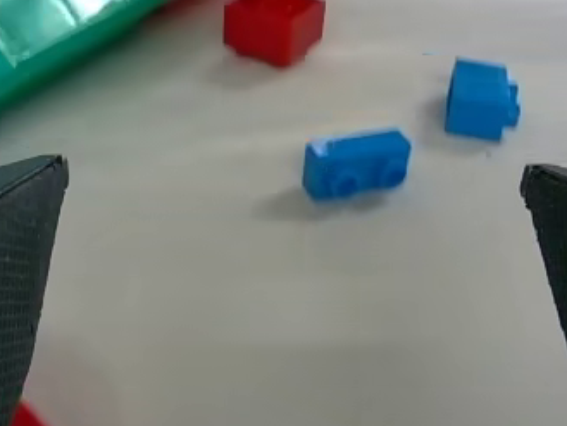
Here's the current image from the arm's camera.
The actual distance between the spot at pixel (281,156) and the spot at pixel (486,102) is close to 7.5 centimetres.
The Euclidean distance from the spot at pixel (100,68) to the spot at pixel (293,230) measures 12.1 centimetres.
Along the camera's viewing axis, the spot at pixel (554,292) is 9.9 centimetres out.
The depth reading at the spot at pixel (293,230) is 19.3 centimetres.
